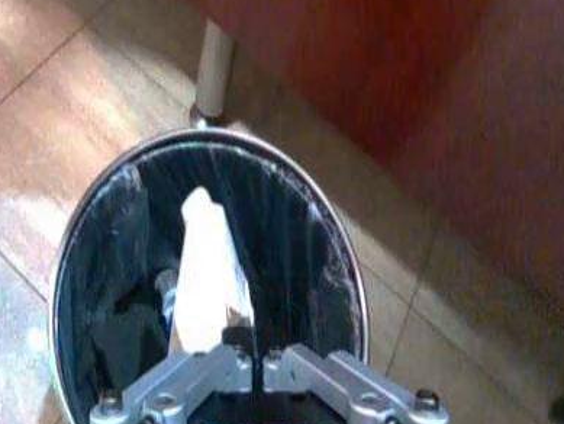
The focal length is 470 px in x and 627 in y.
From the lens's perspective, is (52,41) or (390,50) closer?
(390,50)

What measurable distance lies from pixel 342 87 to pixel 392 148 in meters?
0.069

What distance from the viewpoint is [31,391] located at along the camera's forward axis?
52.3 centimetres

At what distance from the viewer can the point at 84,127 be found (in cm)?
66.1

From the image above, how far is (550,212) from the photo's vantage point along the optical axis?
44.4 centimetres

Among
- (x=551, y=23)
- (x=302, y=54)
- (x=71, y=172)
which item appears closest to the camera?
(x=551, y=23)

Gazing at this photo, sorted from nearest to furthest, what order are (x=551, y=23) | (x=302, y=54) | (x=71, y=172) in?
(x=551, y=23) < (x=302, y=54) < (x=71, y=172)

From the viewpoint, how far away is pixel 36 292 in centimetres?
56.2

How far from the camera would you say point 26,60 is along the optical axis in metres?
0.677

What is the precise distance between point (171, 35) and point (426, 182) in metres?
0.472

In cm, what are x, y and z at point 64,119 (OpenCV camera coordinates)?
(-32.0, -10.1, 65.7)

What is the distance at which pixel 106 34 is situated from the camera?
0.735m

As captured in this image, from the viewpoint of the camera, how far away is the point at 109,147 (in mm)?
661

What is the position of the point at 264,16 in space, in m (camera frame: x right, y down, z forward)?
(-0.020, -0.153, 0.490)

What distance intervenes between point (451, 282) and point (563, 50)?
0.389 metres

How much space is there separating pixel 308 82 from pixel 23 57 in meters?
0.463

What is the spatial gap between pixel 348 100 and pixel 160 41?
39.7cm

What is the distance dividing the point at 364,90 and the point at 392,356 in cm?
29.8

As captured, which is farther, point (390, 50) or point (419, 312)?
point (419, 312)

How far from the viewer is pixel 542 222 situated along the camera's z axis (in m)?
0.453

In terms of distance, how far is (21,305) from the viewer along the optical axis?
552 millimetres

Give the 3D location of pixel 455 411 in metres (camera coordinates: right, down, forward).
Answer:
(0.221, 0.192, 0.647)

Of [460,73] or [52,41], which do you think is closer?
[460,73]
